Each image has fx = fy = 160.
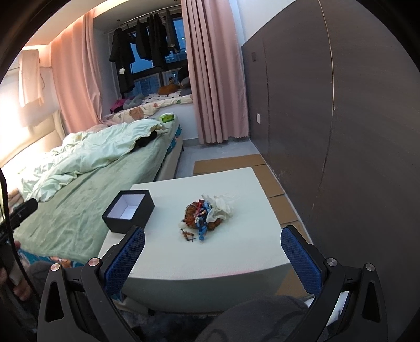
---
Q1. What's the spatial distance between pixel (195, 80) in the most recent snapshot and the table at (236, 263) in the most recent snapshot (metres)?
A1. 1.766 m

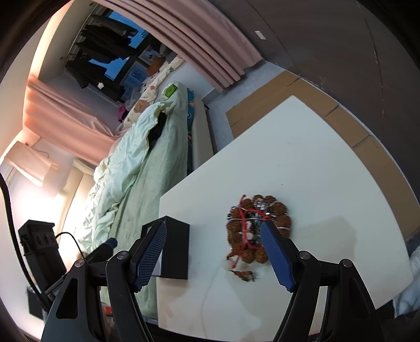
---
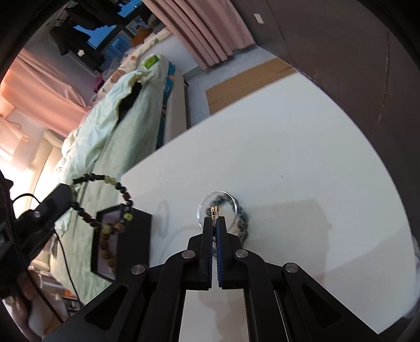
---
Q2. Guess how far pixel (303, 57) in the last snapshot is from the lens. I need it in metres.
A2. 0.605 m

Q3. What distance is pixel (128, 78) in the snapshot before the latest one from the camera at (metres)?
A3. 2.058 m

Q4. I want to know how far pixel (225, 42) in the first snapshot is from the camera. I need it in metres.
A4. 1.268 m

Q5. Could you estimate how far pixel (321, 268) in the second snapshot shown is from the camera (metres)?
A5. 0.059 m

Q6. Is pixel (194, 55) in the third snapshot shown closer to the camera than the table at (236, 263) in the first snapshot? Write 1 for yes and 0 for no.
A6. 0

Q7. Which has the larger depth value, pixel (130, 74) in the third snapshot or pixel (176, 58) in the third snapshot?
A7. pixel (176, 58) in the third snapshot

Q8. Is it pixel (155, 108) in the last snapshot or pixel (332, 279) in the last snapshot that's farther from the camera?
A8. pixel (155, 108) in the last snapshot

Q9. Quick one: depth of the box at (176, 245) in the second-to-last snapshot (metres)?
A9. 0.276 m

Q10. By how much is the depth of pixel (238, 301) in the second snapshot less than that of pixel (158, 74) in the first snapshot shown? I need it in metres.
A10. 2.121 m

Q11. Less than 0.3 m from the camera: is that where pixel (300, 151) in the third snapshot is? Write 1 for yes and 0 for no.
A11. 1

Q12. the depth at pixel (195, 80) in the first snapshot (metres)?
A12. 1.511 m

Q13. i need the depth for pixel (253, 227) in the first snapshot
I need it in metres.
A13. 0.338 m

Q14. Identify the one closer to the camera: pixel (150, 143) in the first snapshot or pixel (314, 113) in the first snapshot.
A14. pixel (314, 113) in the first snapshot

